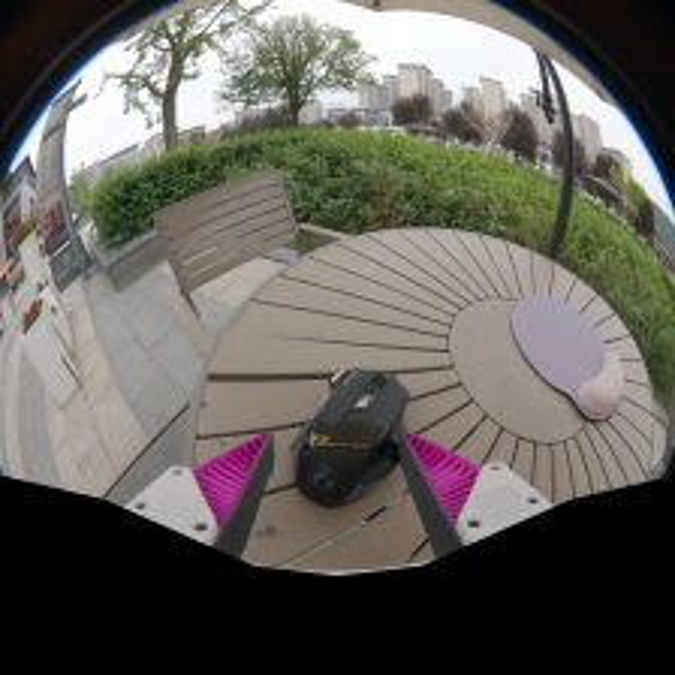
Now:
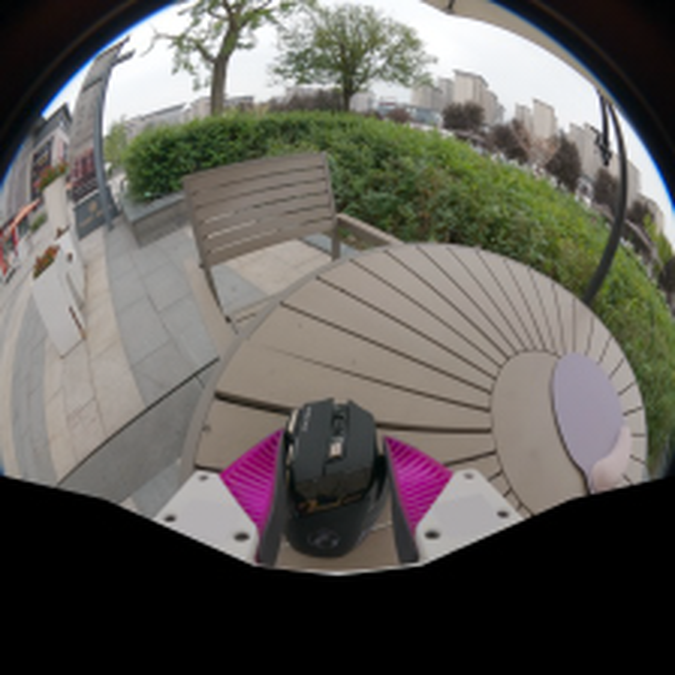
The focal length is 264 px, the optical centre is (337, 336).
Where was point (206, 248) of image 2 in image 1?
[183, 276]
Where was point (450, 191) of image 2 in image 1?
[405, 184]
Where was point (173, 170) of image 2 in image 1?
[138, 211]
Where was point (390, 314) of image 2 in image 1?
[347, 292]
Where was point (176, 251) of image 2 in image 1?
[153, 289]
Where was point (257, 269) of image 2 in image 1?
[234, 293]
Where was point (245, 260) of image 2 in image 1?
[221, 287]
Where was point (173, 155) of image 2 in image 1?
[136, 196]
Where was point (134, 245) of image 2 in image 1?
[112, 290]
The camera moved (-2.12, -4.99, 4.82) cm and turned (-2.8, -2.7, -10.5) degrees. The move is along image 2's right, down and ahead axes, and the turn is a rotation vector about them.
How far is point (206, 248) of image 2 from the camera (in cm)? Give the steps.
In image 1: (183, 276)
Lens distortion: too large to triangulate
Depth by eye: about 66.8 cm
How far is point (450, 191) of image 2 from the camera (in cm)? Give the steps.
In image 1: (405, 184)
Lens distortion: too large to triangulate
Depth by eye: about 148.5 cm
